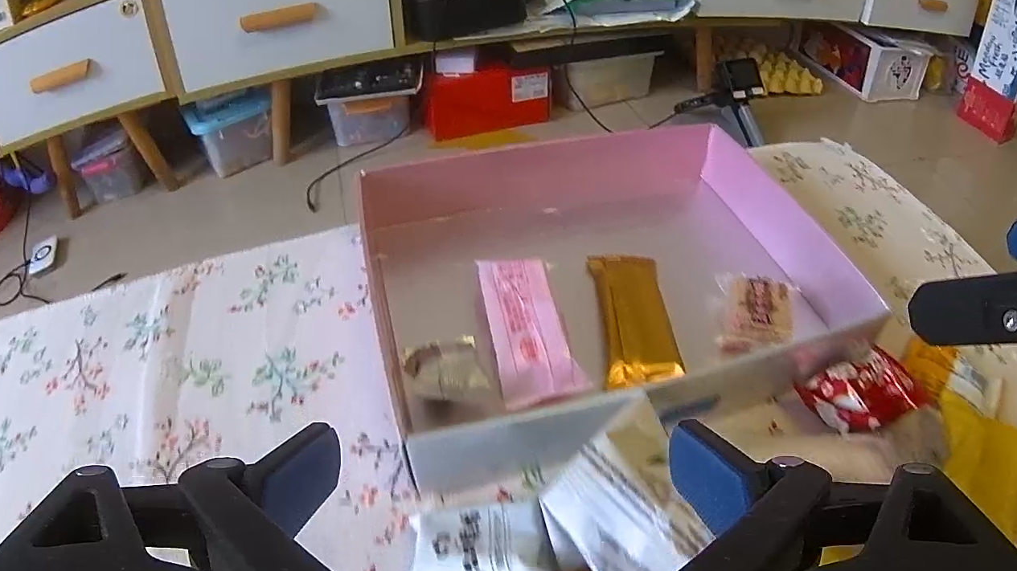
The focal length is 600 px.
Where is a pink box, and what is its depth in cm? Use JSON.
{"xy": [681, 197], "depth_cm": 41.1}
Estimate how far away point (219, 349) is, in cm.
31.8
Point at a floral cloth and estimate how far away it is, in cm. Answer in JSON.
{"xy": [158, 375], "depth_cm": 30.2}
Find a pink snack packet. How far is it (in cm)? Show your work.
Location: (538, 368)
Endpoints: (491, 337), (560, 318)
Apparent size = √((560 − 491)² + (337 − 318)²) = 72 px
Real size ≈ 3.4 cm
Distance = focal length × real size ÷ apparent size = 600 × 3.4 ÷ 72 = 28.3 cm
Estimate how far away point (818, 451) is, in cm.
23.5
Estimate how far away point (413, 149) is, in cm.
106.6
